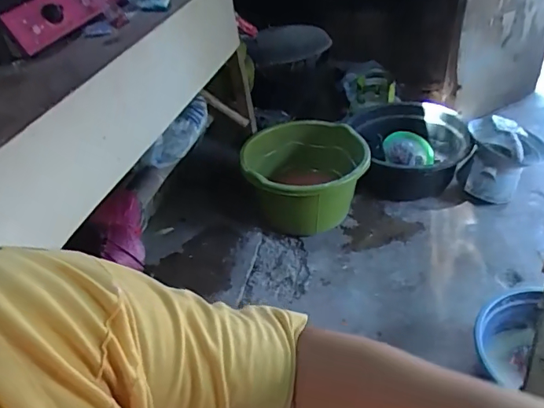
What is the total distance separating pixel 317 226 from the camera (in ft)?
6.008

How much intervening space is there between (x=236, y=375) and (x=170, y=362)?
47 millimetres

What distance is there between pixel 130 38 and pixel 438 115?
1.522 m

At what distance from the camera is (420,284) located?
1.768 metres

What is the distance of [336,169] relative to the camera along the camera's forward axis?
6.654 ft

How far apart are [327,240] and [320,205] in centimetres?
21.8

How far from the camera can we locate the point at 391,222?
2.069 metres

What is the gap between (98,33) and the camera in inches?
48.40

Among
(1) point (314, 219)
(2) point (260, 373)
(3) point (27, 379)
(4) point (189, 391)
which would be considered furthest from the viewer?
(1) point (314, 219)

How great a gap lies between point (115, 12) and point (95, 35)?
8.8cm

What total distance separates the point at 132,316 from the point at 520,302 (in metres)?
1.461

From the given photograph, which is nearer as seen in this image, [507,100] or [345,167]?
[345,167]

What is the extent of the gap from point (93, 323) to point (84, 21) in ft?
3.976

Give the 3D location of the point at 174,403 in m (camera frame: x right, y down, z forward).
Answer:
(-0.055, 0.112, 0.268)

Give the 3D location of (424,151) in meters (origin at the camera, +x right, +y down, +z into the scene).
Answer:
(0.702, -0.242, 2.194)

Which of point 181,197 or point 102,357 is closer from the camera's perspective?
point 102,357

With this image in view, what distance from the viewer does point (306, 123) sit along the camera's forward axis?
2.069 meters

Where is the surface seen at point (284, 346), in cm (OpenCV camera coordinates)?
(0.8, 9.6, 32.3)

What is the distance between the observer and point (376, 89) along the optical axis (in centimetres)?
236.2

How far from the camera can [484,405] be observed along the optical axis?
0.234 m

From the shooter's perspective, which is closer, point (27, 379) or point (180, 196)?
point (27, 379)

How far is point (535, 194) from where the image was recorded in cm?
190.8

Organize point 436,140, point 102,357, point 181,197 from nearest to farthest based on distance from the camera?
point 102,357, point 181,197, point 436,140
